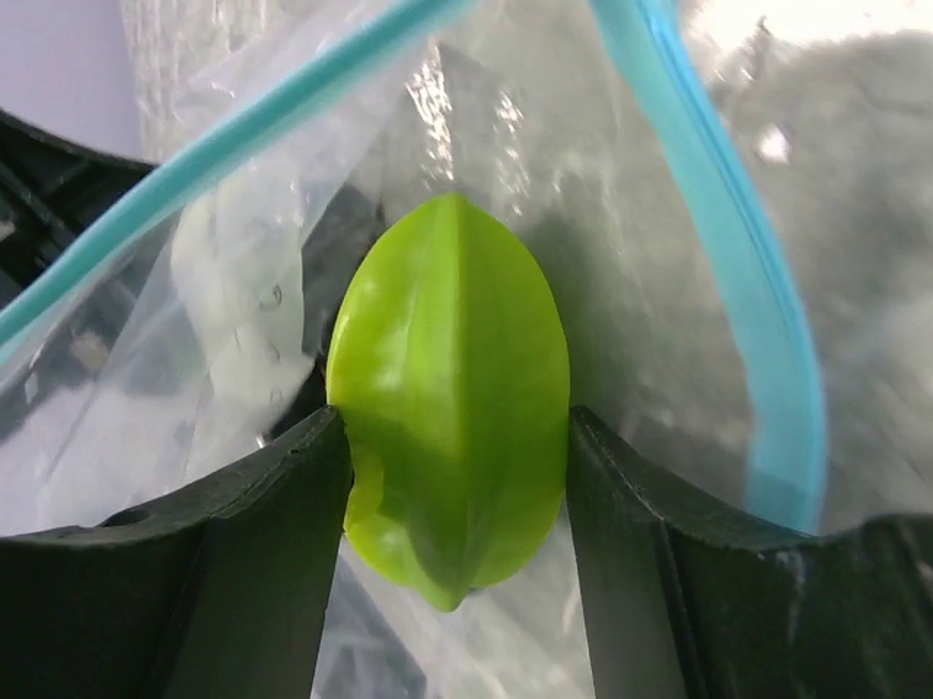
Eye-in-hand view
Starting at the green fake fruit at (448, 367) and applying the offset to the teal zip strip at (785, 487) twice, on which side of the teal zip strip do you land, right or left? Right.
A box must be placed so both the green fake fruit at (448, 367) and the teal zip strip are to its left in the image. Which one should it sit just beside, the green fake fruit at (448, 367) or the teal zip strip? The teal zip strip.
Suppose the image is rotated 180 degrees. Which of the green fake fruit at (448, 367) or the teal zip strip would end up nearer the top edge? The teal zip strip.
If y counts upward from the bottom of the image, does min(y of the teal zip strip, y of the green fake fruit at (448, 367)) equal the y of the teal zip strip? Yes.
